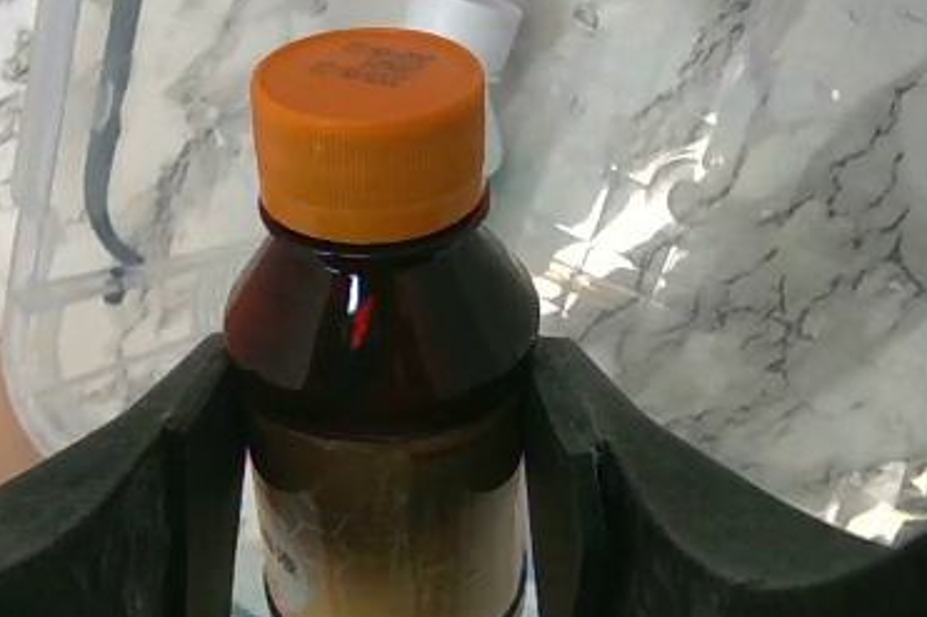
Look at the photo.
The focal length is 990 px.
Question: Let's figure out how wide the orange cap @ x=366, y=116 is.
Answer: Approximately 1.0 inches.

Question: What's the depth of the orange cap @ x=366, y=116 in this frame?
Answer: Approximately 4.3 inches.

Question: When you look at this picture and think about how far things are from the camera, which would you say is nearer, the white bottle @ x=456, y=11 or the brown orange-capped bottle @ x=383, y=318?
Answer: The brown orange-capped bottle.

